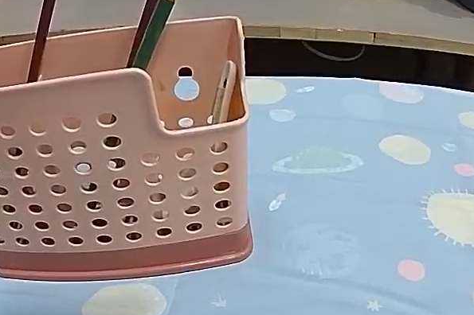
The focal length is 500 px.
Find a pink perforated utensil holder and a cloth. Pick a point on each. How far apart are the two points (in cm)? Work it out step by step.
Pink perforated utensil holder: pixel (92, 170), depth: about 27.0 cm
Cloth: pixel (407, 209), depth: about 35.4 cm
Offset across the image: about 21.7 cm
Depth offset = 35.4 - 27.0 = 8.4 cm
Total distance = sqrt(offset across the image^2 + depth offset^2) = sqrt(21.7^2 + 8.4^2) = 23.3 cm
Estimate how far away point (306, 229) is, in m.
0.34
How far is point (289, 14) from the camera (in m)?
0.59
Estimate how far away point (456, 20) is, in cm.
59.5
